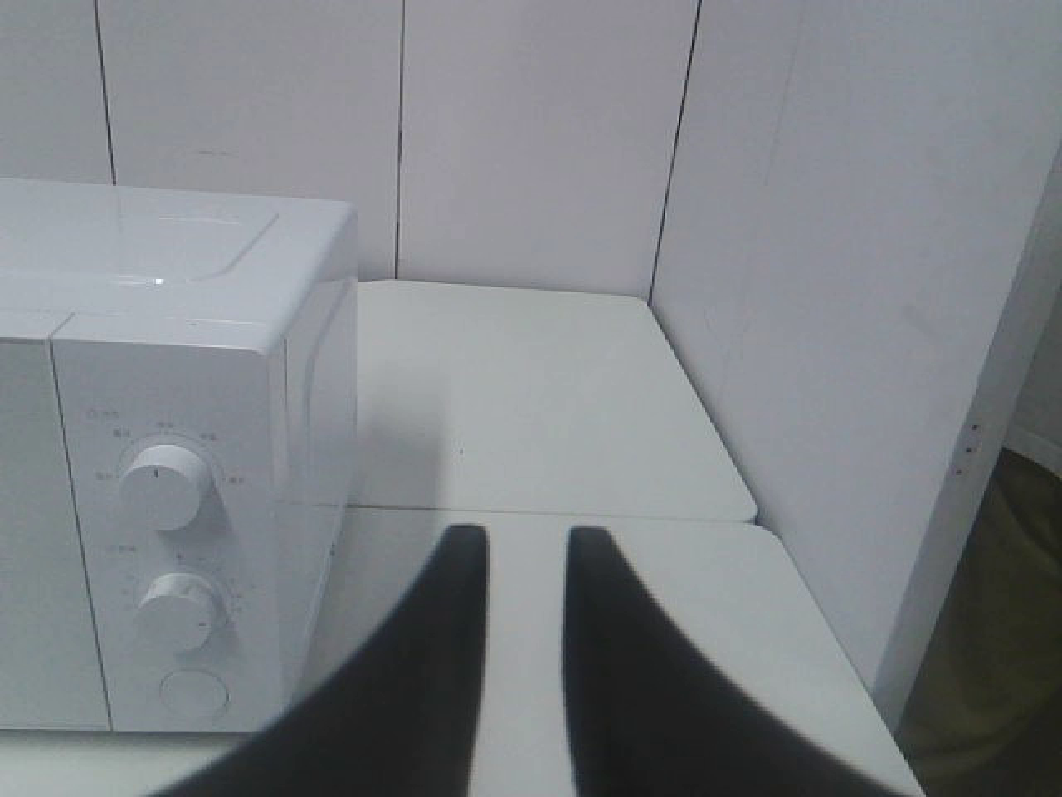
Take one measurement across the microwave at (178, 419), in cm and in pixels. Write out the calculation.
Actual size ≈ 35.2 cm
Edge pixels: (178, 191), (178, 731)
Size in pixels = 731 − 191 = 540 px
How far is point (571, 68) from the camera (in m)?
1.017
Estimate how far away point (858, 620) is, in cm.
58.0
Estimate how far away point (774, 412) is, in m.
0.733
